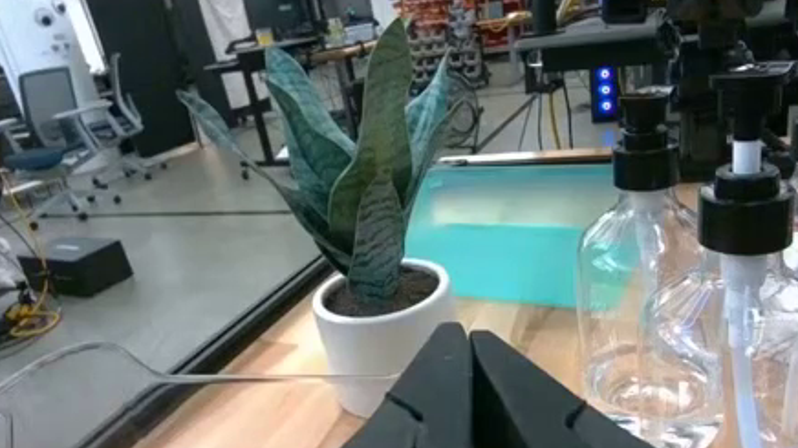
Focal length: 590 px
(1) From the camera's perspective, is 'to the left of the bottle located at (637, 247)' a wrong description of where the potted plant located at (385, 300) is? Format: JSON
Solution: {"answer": "no"}
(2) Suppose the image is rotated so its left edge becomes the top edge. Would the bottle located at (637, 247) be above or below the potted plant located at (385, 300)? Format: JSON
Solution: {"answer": "below"}
